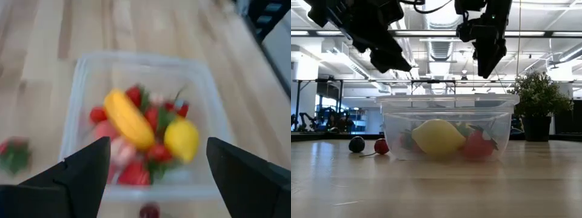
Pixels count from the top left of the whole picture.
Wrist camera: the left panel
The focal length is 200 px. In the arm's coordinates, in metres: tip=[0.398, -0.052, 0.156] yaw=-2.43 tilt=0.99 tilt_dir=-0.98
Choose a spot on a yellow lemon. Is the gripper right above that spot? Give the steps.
Yellow lemon: at (182, 139)
Spot straight below the gripper: (129, 200)
Offset right in the image: about 0.055 m
Offset up in the image: about 0.062 m
Image right, in the arm's axes = (cos(yaw), sin(yaw)) = (cos(-2.43), sin(-2.43)) = (-0.757, -0.653)
Image up, in the arm's axes = (-sin(yaw), cos(yaw)) = (0.653, -0.757)
Move = offset right * image right + offset up * image up = 0.055 * (-0.757, -0.653) + 0.062 * (0.653, -0.757) = (-0.001, -0.083) m
Goal = tip + move = (0.398, -0.052) + (-0.001, -0.083) = (0.397, -0.135) m
Length of the move = sqrt((-0.001)^2 + (-0.083)^2) = 0.083 m
Lined up (within 0.02 m)? 0.083 >= 0.02, so no
